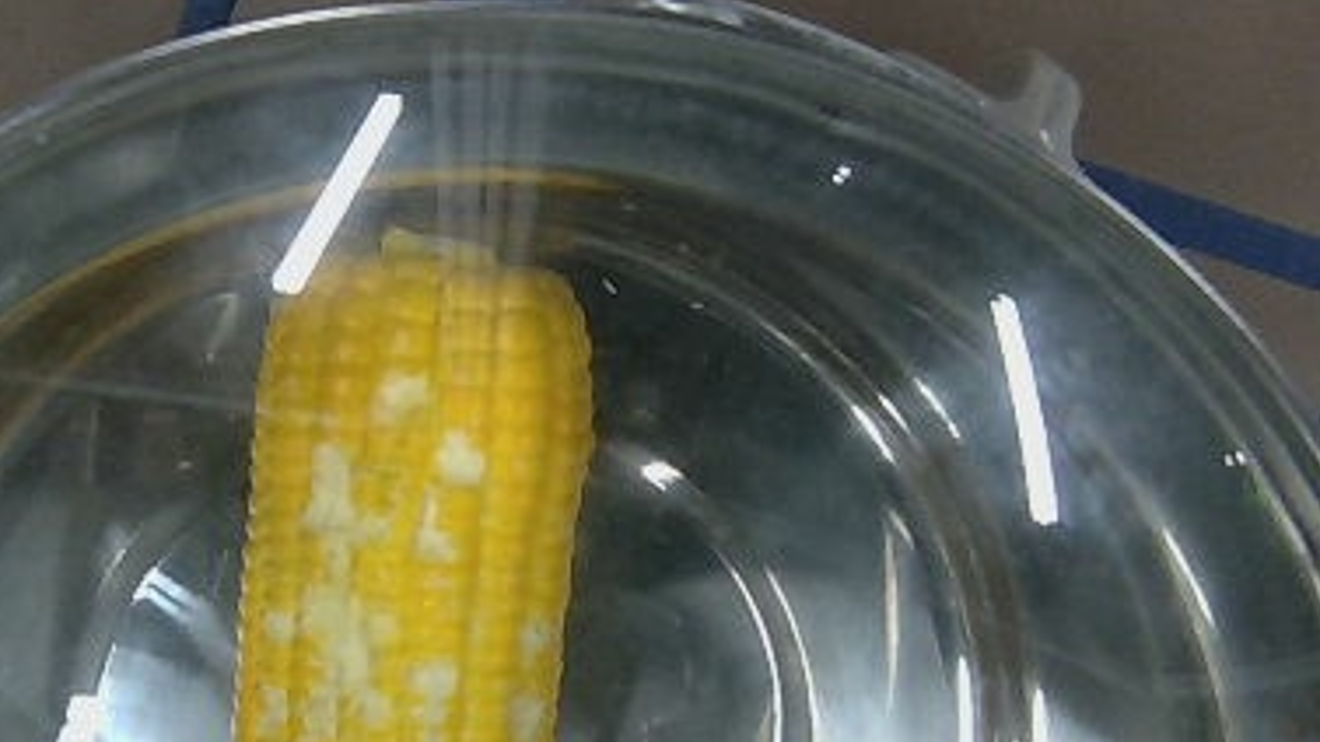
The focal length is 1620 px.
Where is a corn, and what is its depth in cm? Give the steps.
Pixel: (418, 432)
Endpoints: (242, 588), (563, 613)
Apparent size = sqrt((563 - 242)^2 + (613 - 588)^2) = 322 px
Real size ≈ 4.8 cm
Distance from the camera = focal length * real size / apparent size = 1620 * 4.8 / 322 = 24.1 cm
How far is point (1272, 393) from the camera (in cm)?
20.0
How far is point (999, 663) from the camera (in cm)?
26.2
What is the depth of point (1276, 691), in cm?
21.5
